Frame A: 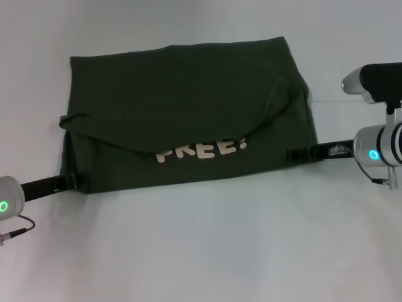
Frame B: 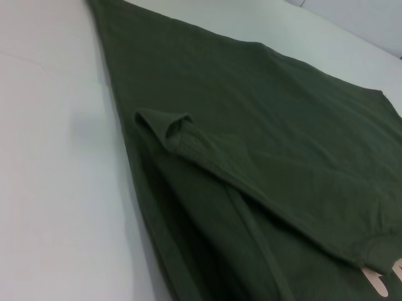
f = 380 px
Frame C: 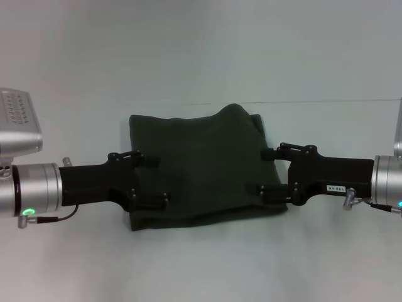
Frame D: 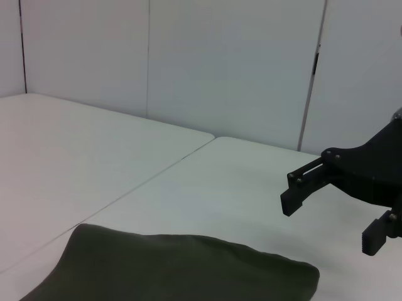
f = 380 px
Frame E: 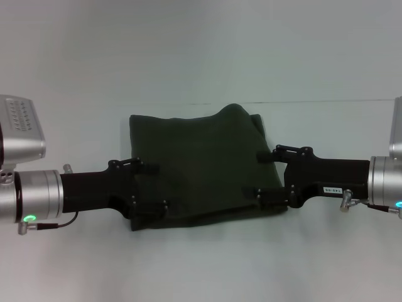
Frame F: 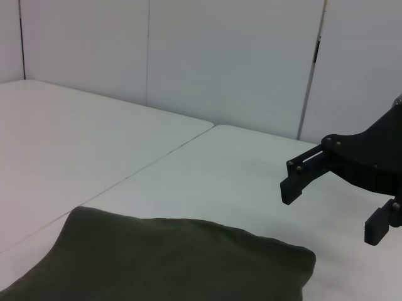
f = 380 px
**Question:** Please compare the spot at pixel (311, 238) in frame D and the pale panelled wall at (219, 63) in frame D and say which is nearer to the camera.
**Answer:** spot at pixel (311, 238) in frame D

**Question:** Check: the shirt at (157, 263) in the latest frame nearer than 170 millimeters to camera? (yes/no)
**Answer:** No.

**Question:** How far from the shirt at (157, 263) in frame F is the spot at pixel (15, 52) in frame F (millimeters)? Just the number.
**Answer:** 830

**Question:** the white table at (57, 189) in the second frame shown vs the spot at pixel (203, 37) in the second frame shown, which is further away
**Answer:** spot at pixel (203, 37) in the second frame shown

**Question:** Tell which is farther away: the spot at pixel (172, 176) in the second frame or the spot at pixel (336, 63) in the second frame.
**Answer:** spot at pixel (336, 63) in the second frame

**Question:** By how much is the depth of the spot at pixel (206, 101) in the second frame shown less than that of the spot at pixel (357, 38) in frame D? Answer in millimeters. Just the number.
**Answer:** 352

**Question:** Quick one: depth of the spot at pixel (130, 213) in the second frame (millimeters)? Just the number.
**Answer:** 222

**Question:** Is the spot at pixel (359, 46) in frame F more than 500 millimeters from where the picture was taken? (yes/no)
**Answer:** Yes.

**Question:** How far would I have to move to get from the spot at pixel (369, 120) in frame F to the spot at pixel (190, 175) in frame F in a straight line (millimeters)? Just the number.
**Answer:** 384

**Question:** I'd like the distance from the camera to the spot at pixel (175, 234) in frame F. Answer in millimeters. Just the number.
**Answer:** 432

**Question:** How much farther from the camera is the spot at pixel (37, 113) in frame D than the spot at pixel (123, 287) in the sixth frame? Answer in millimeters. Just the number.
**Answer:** 533

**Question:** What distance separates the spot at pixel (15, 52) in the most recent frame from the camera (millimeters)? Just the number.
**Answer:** 993

